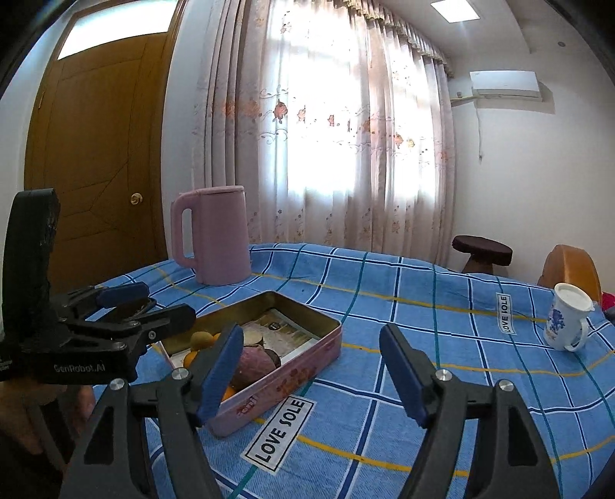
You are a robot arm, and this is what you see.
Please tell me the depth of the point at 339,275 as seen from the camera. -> 19.6 inches
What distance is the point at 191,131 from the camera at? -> 32.7 inches
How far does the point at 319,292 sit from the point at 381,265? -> 5.5 inches
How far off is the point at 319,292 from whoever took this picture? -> 18.5 inches
